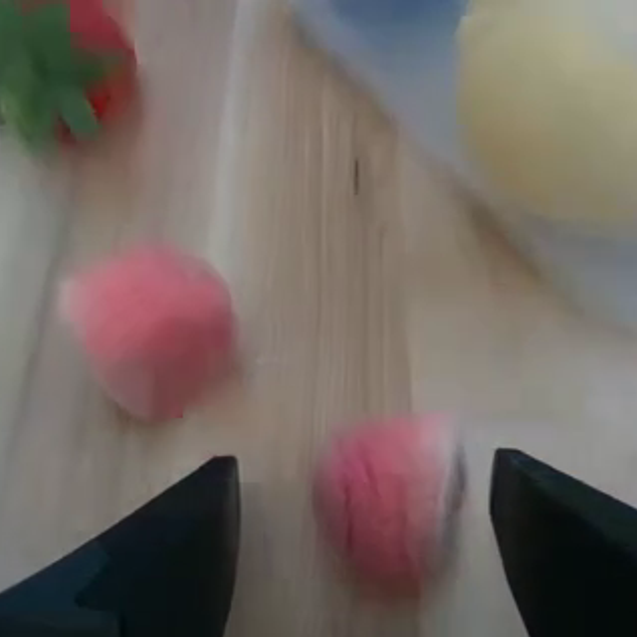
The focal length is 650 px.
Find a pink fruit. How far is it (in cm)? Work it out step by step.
Pixel: (145, 308)
Endpoints: (119, 254), (195, 397)
Apparent size = sqrt((195 - 119)**2 + (397 - 254)**2) = 162 px
Physical size ~ 3.0 cm
Distance from the camera = focal length * physical size / apparent size = 650 * 3.0 / 162 = 12.0 cm
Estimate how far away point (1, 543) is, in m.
0.114
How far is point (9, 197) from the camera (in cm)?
15.1
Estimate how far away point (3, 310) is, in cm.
13.7
